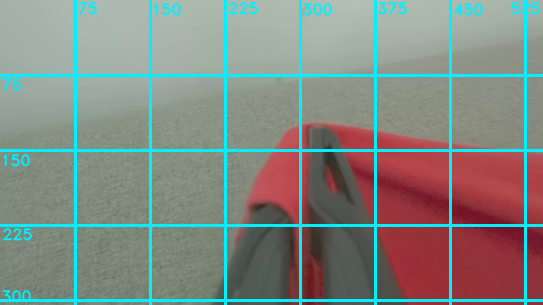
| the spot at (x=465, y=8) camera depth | 53.4 centimetres. |
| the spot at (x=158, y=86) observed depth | 46.7 centimetres. |
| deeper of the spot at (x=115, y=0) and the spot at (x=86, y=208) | The spot at (x=115, y=0). |
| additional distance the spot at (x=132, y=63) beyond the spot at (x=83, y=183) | 18.8 centimetres. |
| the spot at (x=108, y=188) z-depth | 25.1 centimetres. |
